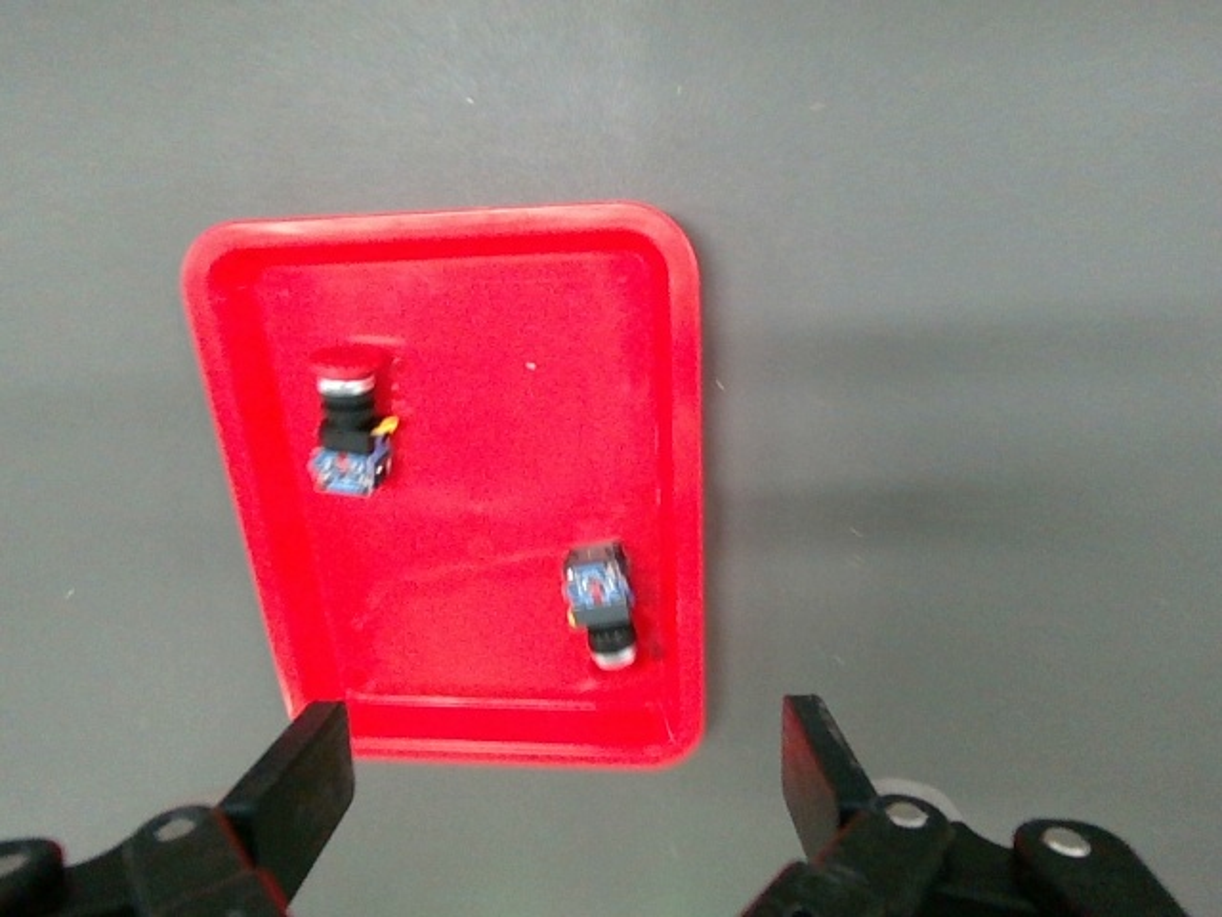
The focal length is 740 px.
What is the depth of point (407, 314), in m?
0.398
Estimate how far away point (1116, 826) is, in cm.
46.6
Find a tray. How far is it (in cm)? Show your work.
Location: (497, 383)
Edge pixels: (232, 490), (704, 484)
Size in pixels = √((704 - 232)² + (490 - 484)²) = 472 px
Real size ≈ 26.6 cm
Distance = focal length × real size / size in pixels = 740 × 26.6 / 472 = 41.7 cm
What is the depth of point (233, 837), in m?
0.104
